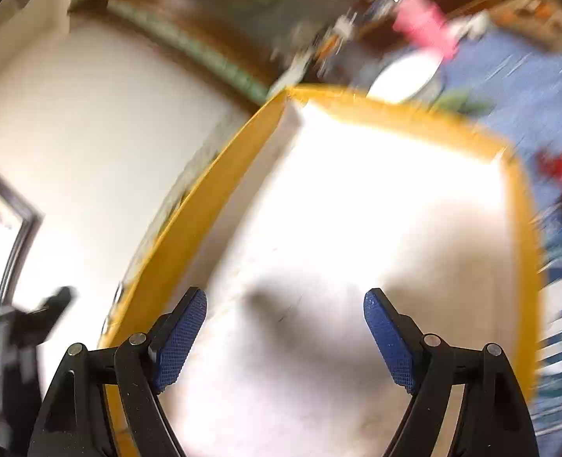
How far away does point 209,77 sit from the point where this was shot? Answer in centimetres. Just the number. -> 109.7
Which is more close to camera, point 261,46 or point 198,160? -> point 261,46
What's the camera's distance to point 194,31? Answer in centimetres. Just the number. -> 85.1
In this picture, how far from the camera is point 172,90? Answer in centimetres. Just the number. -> 115.5
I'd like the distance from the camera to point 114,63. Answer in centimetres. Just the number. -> 87.5
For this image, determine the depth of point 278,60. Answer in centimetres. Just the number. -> 103.4
